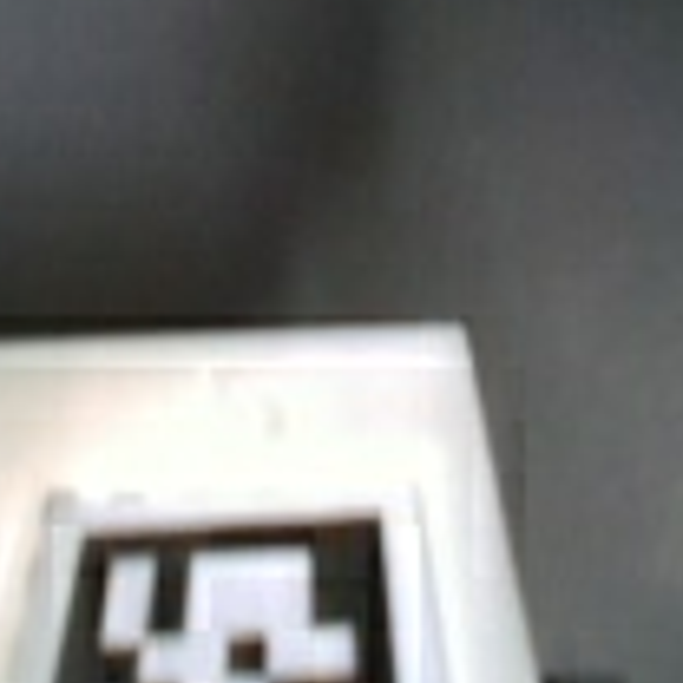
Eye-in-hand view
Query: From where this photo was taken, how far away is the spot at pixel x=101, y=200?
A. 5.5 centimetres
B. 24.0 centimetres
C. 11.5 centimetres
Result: C. 11.5 centimetres
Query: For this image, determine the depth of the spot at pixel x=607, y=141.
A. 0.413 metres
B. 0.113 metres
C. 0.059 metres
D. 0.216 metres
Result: B. 0.113 metres
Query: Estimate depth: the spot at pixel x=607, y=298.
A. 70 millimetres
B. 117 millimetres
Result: B. 117 millimetres
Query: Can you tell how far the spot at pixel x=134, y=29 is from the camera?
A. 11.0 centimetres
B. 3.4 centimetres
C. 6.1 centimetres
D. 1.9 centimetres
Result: A. 11.0 centimetres
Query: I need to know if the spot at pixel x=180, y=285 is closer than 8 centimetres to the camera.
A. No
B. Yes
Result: A. No
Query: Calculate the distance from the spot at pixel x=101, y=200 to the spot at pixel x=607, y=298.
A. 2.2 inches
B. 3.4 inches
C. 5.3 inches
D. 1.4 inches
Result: A. 2.2 inches
